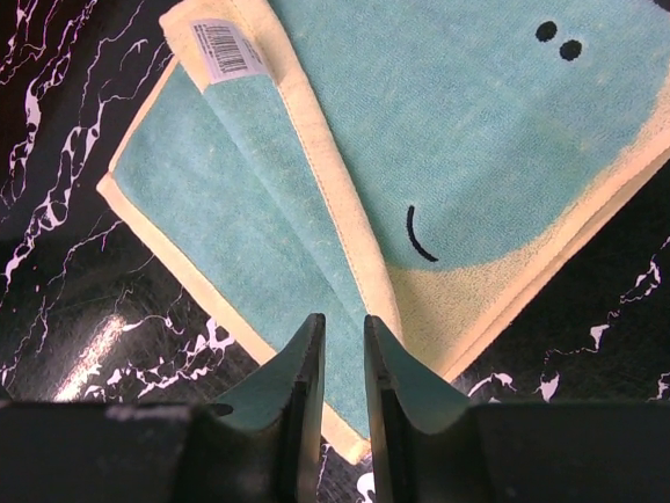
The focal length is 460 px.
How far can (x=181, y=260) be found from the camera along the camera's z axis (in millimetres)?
280

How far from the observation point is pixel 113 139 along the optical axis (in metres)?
0.307

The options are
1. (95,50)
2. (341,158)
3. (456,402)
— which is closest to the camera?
(456,402)

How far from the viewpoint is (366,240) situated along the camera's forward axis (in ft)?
0.713

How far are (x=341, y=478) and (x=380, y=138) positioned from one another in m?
0.183

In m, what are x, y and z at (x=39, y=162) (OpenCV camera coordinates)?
(-0.212, -0.064, 0.332)

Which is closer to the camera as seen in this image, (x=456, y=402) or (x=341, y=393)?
(x=456, y=402)

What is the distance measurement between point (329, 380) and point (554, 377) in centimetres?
11.2

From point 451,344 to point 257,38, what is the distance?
190 mm

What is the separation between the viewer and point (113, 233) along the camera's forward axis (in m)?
0.306

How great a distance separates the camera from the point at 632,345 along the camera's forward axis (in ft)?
0.639

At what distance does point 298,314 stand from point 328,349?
0.025 metres

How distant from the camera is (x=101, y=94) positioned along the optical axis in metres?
0.311

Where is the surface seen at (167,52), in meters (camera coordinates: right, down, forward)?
(-0.105, -0.125, 0.291)

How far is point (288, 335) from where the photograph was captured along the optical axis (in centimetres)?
24.9

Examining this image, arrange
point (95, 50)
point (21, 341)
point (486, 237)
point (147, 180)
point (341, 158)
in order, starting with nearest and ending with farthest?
point (486, 237)
point (341, 158)
point (147, 180)
point (95, 50)
point (21, 341)

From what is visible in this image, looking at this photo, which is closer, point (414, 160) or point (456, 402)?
point (456, 402)

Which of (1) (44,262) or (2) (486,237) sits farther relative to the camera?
(1) (44,262)

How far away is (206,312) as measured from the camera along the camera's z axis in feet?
0.893

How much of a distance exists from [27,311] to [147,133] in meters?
0.167

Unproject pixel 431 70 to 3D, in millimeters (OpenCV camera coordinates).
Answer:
(47, -89, 223)

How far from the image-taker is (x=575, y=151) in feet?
0.622

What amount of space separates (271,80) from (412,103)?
7.6cm
